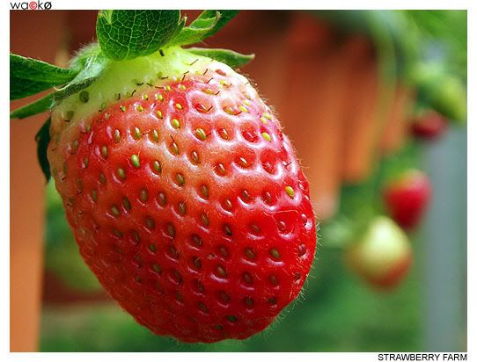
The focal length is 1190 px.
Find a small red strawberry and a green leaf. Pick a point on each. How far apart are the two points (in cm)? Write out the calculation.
Small red strawberry: pixel (185, 193), depth ≈ 13.8 cm
Green leaf: pixel (135, 32), depth ≈ 13.6 cm
Gap across the image ≈ 1.9 cm
Depth gap = 13.8 - 13.6 = 0.2 cm
Straight-line distance = √(gap across the image² + depth gap²) = √(1.9² + 0.2²) = 1.9 cm
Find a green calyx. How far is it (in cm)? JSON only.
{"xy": [115, 50], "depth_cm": 13.9}
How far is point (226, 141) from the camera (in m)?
0.141
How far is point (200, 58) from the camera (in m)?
0.148
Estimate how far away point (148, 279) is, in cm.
14.3
